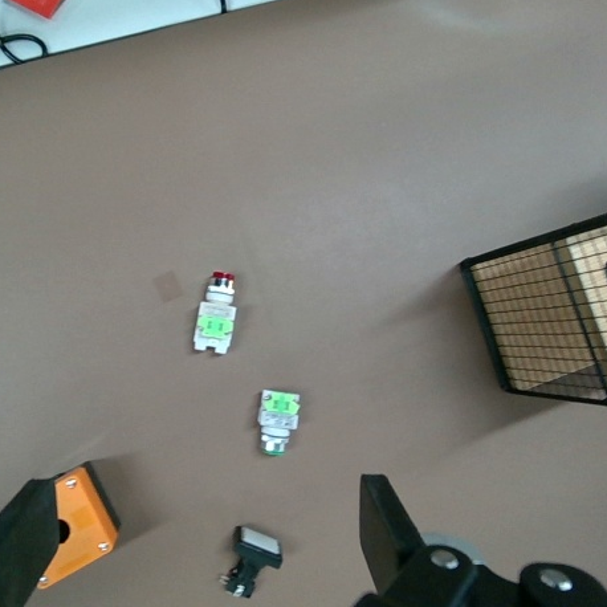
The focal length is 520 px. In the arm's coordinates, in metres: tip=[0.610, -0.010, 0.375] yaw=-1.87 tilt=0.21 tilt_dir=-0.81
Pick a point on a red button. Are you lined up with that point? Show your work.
Red button: pixel (215, 318)
Spot straight below the gripper: (199, 387)
Error right in the image ~ 0.017 m
Error up in the image ~ 0.071 m
Image right, in the arm's axes = (cos(yaw), sin(yaw)) = (cos(-1.87), sin(-1.87)) = (-0.295, -0.956)
Image up, in the arm's axes = (-sin(yaw), cos(yaw)) = (0.956, -0.295)
Move = error right * image right + error up * image up = 0.017 * (-0.295, -0.956) + 0.071 * (0.956, -0.295) = (0.063, -0.037) m
Target = tip + move = (0.610, -0.010) + (0.063, -0.037) = (0.673, -0.047) m
Distance to move = sqrt(0.063**2 + (-0.037)**2) = 0.073 m
Lined up (within 0.02 m)? 0.073 >= 0.02, so no
